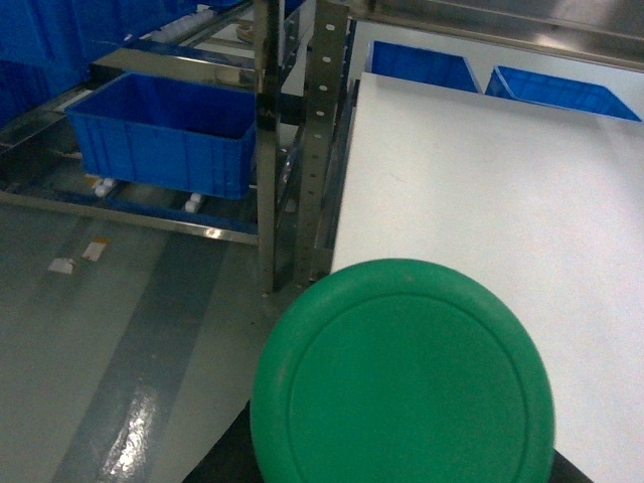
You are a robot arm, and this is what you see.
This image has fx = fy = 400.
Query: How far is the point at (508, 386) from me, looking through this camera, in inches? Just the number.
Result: 2.6
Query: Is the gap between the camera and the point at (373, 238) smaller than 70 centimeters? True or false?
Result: True
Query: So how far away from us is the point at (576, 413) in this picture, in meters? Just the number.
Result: 0.289
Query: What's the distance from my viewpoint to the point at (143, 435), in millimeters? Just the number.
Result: 897
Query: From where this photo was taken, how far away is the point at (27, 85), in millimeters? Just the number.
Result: 1219
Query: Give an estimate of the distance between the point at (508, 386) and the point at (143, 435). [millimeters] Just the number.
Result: 1023
